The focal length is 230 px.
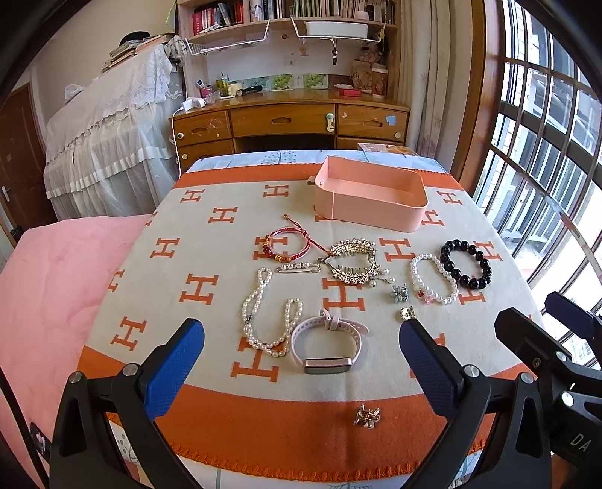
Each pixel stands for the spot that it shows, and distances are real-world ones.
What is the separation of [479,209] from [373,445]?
0.46 m

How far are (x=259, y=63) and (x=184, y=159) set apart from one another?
31.46 inches

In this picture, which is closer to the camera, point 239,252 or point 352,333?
point 352,333

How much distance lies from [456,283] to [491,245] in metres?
0.14

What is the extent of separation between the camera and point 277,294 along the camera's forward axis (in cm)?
25.9

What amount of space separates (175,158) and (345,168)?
1.12 meters

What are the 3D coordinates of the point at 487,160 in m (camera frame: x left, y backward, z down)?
(-0.752, -0.643, -0.380)

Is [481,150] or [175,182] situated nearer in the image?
[481,150]

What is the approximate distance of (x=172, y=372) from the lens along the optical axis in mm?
73

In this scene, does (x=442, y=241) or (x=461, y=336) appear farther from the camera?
(x=442, y=241)

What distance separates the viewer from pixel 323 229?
1.091ft

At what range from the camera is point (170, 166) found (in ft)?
3.67

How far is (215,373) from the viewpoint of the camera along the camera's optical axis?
0.20 meters

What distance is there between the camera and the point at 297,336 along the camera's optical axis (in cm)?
22.3

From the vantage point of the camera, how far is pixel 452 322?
21.6 cm

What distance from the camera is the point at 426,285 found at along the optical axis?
255mm

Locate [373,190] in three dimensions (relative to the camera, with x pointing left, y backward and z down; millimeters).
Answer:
(-137, -402, -121)
